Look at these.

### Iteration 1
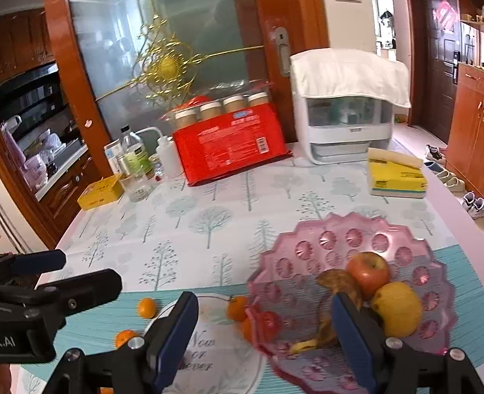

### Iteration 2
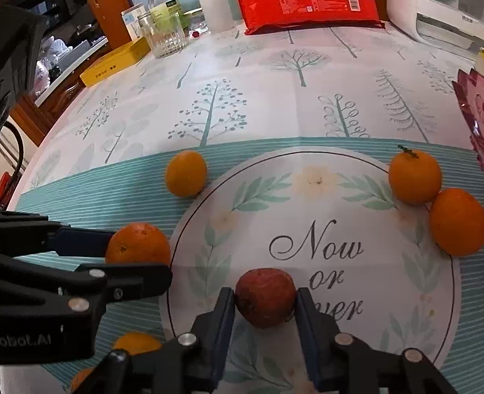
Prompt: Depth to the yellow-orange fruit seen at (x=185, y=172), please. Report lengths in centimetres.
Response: That's 16.5 cm.

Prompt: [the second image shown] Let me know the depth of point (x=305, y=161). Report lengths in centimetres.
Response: Around 17.8 cm.

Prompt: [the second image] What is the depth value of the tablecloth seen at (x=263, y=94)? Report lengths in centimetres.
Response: 24.4 cm, roughly.

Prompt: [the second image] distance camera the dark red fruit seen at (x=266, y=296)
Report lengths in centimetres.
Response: Its depth is about 9.9 cm.

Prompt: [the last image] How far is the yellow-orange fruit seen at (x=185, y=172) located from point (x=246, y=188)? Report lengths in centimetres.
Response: Somewhere around 4.6 cm.

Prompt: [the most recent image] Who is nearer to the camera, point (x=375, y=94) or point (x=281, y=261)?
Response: Point (x=281, y=261).

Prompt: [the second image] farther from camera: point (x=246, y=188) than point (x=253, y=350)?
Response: Yes.

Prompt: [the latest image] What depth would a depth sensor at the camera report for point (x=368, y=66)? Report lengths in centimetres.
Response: Approximately 25.3 cm.

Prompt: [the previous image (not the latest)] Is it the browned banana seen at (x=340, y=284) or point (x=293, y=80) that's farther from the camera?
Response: Point (x=293, y=80) is further.

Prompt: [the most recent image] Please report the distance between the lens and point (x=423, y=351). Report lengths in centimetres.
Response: Point (x=423, y=351) sits about 8.4 cm away.

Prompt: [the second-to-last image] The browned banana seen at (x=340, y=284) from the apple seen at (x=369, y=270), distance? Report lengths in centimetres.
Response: It comes to 5.3 cm.

